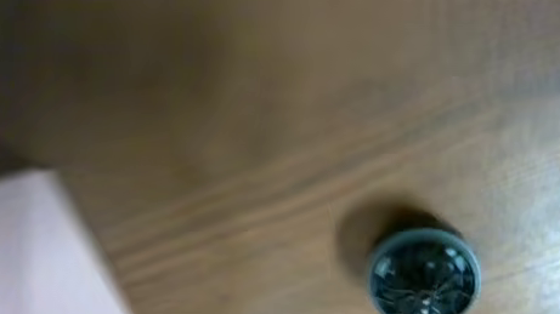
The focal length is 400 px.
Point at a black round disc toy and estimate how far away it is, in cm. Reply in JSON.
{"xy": [424, 272], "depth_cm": 17.6}
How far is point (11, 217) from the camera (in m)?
0.23
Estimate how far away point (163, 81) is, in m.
0.19
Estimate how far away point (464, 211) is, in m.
0.19
